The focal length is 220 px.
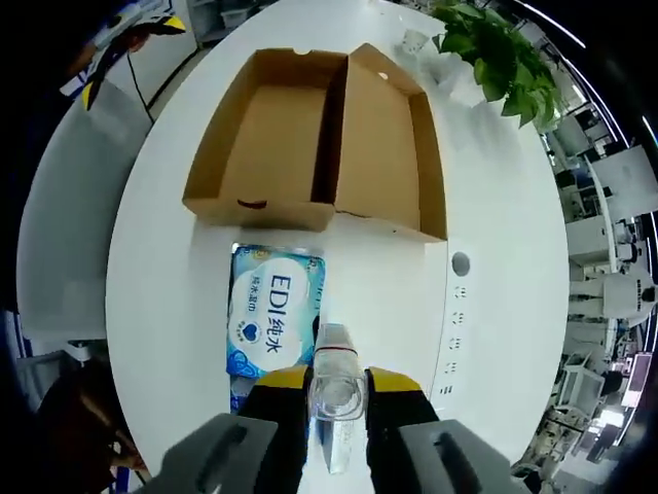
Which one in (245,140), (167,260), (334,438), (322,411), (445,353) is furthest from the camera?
(445,353)

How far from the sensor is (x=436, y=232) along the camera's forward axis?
0.271 m

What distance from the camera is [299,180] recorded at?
0.900ft

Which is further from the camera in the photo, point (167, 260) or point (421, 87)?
point (421, 87)

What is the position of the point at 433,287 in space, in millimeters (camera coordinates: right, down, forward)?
(141, 31, 300)

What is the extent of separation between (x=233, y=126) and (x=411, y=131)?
28.6cm

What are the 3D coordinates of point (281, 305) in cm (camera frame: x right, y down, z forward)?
(-5.4, 3.6, 19.7)

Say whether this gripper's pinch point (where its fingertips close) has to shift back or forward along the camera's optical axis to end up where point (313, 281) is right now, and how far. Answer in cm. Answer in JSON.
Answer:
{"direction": "forward", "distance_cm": 8.8}

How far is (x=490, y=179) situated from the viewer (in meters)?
0.353

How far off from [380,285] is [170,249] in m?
0.299

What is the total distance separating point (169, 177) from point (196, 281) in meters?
0.177

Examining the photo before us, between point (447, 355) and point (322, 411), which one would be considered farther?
point (447, 355)

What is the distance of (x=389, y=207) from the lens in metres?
0.248

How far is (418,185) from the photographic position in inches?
11.67

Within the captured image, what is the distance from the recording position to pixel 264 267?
7.87 inches

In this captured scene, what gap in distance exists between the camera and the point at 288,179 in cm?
27.1

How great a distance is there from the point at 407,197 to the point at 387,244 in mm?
74

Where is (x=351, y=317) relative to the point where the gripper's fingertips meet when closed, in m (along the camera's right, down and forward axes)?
(0.005, 0.010, 0.147)

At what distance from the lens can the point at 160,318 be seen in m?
0.224

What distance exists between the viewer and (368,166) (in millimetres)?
222

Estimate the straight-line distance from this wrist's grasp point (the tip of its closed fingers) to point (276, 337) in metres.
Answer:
0.095

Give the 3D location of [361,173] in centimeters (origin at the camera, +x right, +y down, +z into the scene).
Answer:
(2.4, -9.8, 21.2)

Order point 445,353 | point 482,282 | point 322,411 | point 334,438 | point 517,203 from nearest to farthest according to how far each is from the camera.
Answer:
point 322,411, point 334,438, point 445,353, point 482,282, point 517,203

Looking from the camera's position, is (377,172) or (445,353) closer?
(377,172)

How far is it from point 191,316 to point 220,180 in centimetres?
18.6

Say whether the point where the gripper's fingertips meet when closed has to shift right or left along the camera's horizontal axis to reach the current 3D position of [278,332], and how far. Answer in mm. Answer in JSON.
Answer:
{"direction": "left", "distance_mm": 68}

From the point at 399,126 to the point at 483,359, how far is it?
17.10 inches
